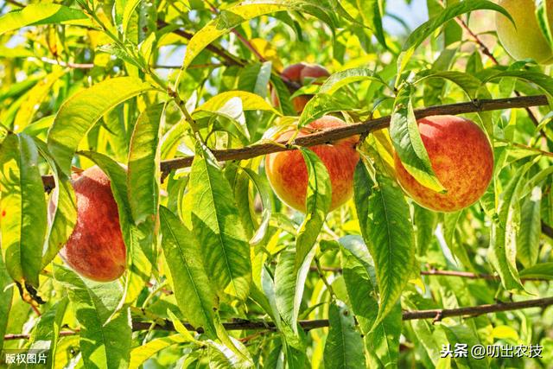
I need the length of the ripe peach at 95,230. 0.078 m
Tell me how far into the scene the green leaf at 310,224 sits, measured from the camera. 0.644 m
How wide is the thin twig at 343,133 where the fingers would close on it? 0.007 m
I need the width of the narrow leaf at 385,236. 0.030 m
